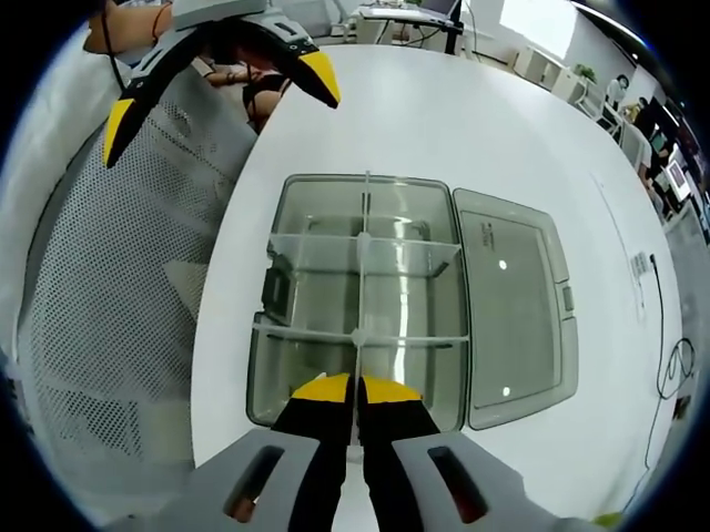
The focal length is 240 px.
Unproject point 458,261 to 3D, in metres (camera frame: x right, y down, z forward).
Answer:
(0.065, -0.006, 0.138)

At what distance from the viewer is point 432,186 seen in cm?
15.3

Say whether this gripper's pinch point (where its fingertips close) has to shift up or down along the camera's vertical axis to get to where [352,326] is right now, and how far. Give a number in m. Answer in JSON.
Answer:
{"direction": "up", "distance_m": 0.022}

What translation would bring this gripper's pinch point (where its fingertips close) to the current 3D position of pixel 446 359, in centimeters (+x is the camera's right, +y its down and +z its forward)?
(5.4, -0.5, 1.0)

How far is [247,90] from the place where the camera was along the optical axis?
678 millimetres

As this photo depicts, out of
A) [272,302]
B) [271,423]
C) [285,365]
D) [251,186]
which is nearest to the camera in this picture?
[271,423]

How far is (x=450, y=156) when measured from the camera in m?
0.23

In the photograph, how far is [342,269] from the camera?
0.17 metres

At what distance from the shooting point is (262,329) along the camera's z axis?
118 millimetres

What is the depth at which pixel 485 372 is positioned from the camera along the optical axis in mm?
121

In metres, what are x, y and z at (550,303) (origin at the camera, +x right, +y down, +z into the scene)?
(0.157, 0.026, 0.140)

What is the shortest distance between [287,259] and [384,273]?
71mm

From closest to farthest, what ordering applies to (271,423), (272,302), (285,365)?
(271,423)
(272,302)
(285,365)

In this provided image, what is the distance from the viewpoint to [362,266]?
6.14 inches

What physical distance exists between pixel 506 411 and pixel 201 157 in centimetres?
35.9

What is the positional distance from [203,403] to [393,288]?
0.601 ft

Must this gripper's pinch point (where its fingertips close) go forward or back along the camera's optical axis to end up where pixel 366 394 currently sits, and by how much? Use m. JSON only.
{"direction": "back", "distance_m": 0.035}

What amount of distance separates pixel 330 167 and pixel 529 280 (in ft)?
0.69

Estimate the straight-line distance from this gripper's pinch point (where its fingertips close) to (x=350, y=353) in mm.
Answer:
31

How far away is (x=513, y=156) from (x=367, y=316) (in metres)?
0.28

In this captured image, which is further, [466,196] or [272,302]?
[466,196]

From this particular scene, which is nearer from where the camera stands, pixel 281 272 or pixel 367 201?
pixel 281 272

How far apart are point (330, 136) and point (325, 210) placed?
0.394 ft

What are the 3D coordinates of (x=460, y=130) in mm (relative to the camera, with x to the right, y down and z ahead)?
(141, -189, 251)

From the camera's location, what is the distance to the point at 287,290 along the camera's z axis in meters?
0.16

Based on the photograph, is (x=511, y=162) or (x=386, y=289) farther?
(x=511, y=162)

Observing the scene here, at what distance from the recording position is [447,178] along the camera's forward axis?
215 millimetres
